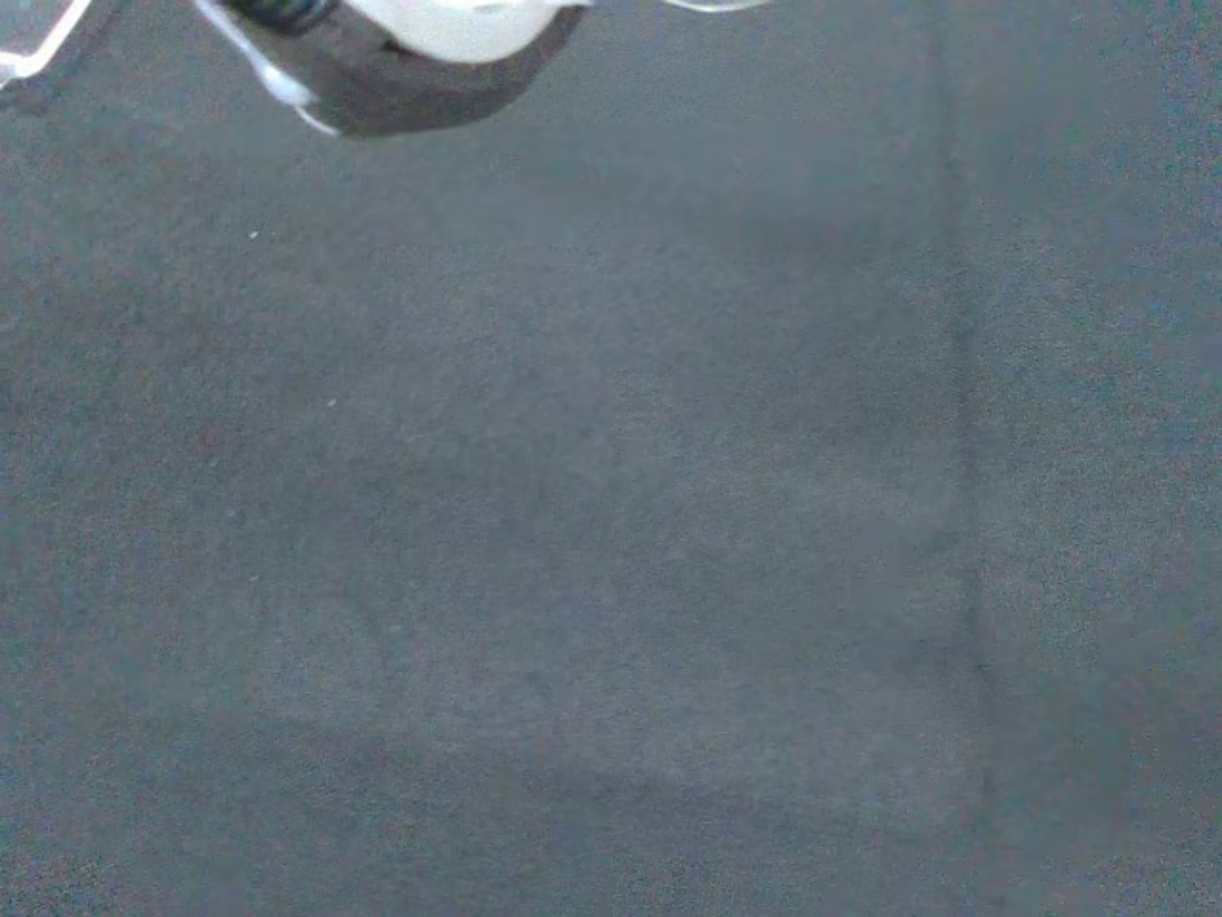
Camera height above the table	8.3in.
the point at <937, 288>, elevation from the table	0.0in.
